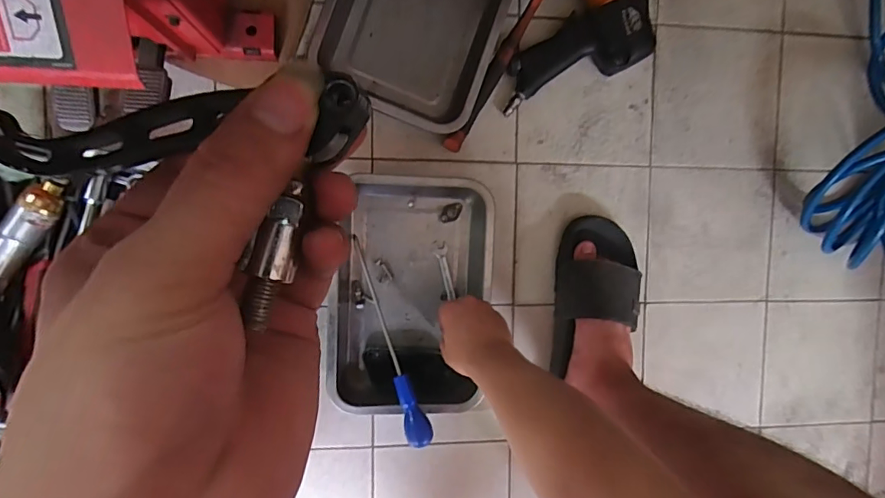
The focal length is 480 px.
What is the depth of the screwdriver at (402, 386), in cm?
63.7
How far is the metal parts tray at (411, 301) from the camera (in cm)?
64.6
